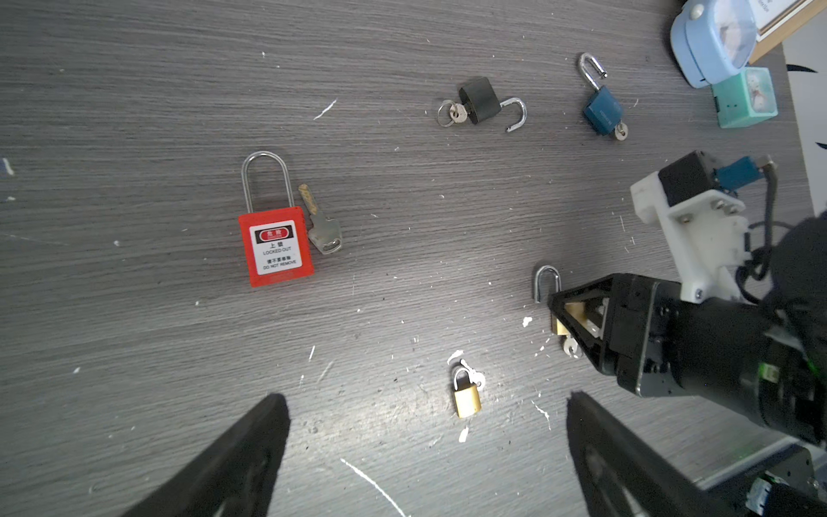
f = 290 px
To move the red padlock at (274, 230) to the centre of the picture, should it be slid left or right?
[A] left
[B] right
B
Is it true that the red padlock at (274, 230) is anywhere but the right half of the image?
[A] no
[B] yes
B
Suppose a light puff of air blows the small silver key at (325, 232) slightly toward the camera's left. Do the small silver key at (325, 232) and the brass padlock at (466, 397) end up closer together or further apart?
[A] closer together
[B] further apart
B
